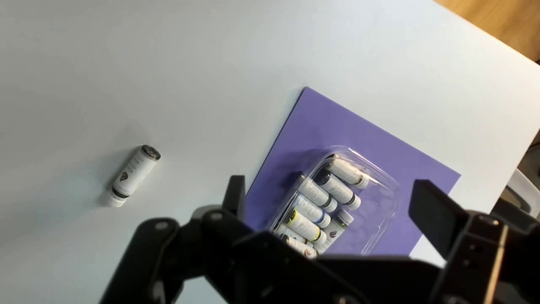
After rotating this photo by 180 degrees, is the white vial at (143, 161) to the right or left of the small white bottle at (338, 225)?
right
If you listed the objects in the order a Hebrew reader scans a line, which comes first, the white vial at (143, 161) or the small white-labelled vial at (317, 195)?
the small white-labelled vial
